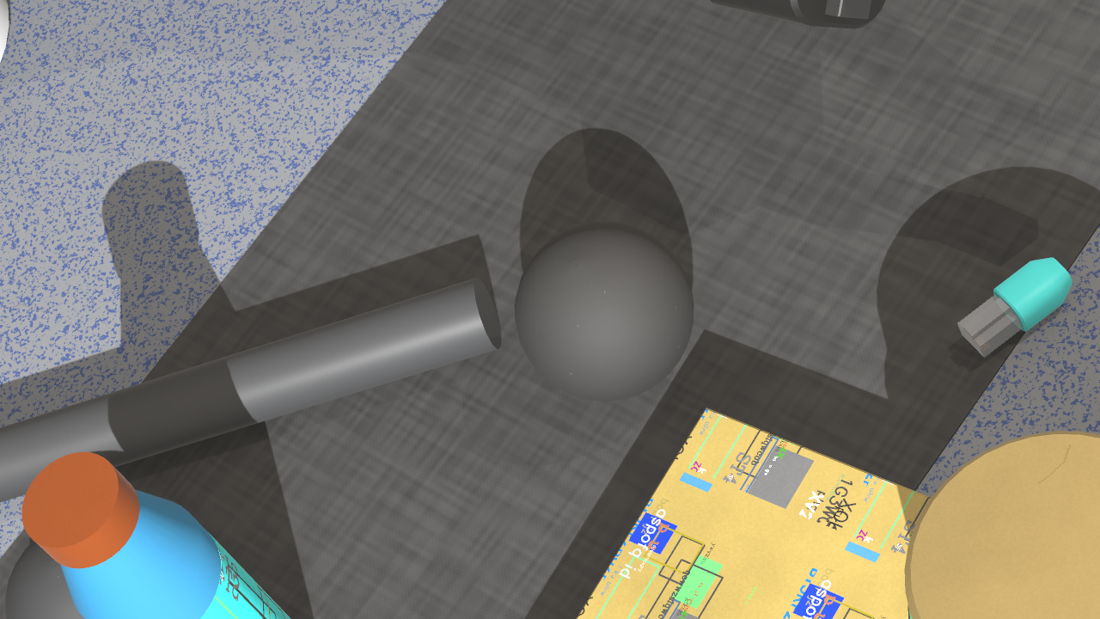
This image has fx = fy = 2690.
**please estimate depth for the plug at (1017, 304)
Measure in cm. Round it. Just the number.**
82

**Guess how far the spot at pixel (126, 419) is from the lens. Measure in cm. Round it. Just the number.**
90

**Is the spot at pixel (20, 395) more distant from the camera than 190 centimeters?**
No.

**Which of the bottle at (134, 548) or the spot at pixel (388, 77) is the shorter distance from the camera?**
bottle at (134, 548)

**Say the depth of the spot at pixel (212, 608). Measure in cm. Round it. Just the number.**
78

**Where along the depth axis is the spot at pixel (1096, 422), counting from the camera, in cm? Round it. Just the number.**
81

